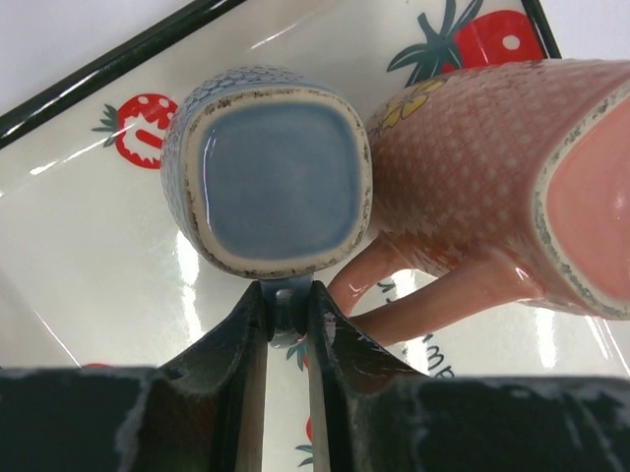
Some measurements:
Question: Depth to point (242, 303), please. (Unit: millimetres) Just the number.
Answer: 116

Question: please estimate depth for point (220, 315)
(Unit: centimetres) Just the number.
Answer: 18.7

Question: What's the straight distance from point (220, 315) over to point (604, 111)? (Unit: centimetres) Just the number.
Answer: 15.3

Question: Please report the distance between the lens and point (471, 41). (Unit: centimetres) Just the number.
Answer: 18.1

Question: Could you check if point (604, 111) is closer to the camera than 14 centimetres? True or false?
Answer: true

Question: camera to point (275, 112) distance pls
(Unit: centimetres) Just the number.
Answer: 9.1

